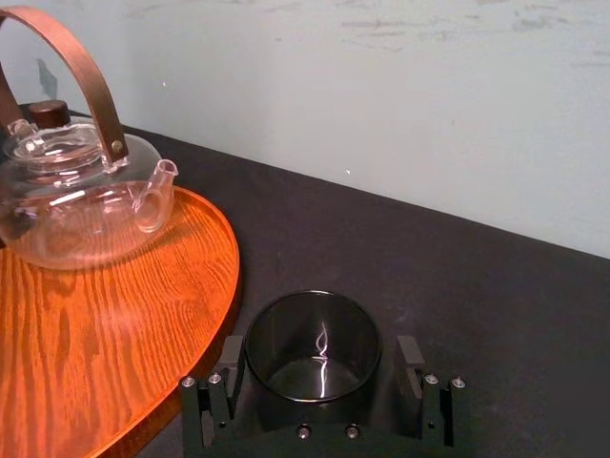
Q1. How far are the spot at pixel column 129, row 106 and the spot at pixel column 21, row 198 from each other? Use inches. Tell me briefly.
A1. About 14.9 inches apart.

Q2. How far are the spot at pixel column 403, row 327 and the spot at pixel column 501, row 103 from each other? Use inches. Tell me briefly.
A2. About 8.3 inches apart.

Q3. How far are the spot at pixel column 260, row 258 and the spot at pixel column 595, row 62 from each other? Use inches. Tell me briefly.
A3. About 11.8 inches apart.

